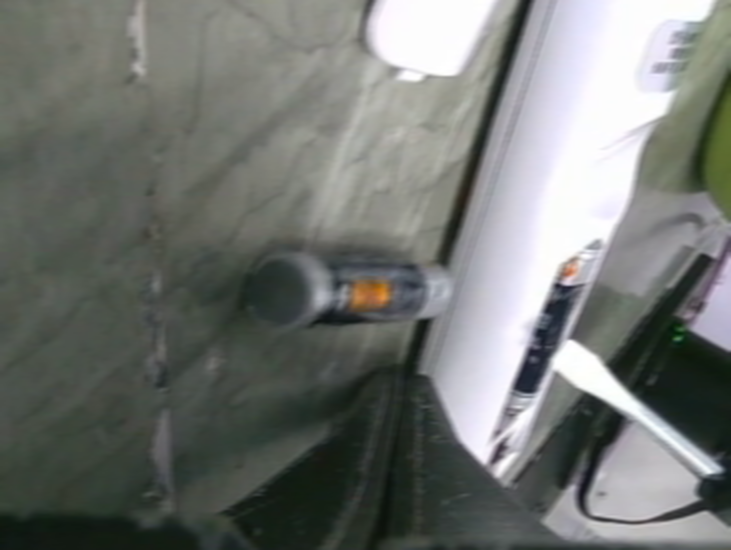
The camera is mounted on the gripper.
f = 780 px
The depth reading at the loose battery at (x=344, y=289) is 3.9 in.
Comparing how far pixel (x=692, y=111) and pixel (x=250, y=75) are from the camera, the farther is pixel (x=692, y=111).
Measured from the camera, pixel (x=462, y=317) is 5.6 in away.
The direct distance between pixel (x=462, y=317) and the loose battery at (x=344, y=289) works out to 1.9 in.
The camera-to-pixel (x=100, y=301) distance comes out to 3.1 in.
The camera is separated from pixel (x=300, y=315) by 3.7 in.
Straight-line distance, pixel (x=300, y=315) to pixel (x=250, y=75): 1.1 in.
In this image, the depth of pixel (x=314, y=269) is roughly 3.7 in.
